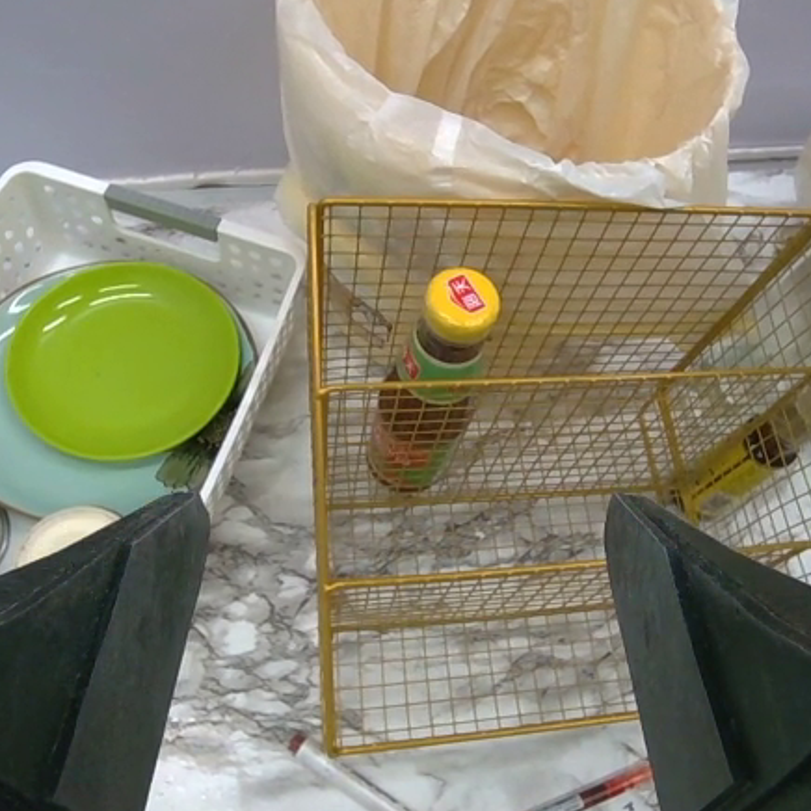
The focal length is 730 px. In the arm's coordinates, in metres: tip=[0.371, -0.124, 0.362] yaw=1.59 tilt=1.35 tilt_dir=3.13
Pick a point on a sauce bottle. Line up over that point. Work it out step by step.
Sauce bottle: at (421, 419)
Where the gripper would land: (339, 700)
Gap right in the picture ≈ 0.028 m
Gap up in the picture ≈ 0.121 m
Picture right, in the arm's axes = (cos(yaw), sin(yaw)) = (cos(1.59), sin(1.59)) = (-0.019, 1.000)
Picture up, in the arm's axes = (-sin(yaw), cos(yaw)) = (-1.000, -0.019)
Move = gap right * picture right + gap up * picture up = 0.028 * (-0.019, 1.000) + 0.121 * (-1.000, -0.019) = (-0.122, 0.026) m
Target = tip + move = (0.371, -0.124) + (-0.122, 0.026) = (0.249, -0.098) m
Length of the move = sqrt((-0.122)^2 + 0.026^2) = 0.125 m
Lined up to begin with (within 0.02 m)? 0.125 >= 0.02, so no
